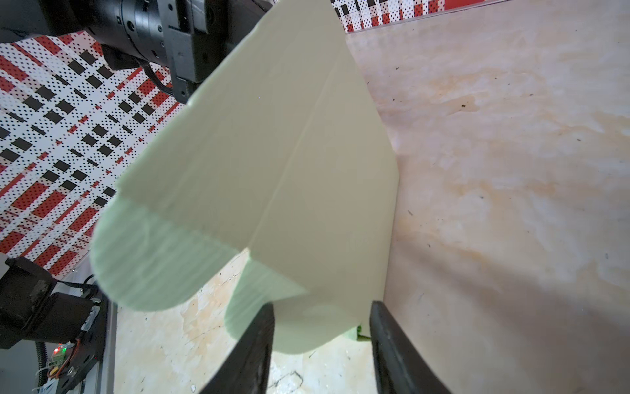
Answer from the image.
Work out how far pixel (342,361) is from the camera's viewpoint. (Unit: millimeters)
Approx. 171 mm
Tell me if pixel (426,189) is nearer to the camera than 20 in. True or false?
True
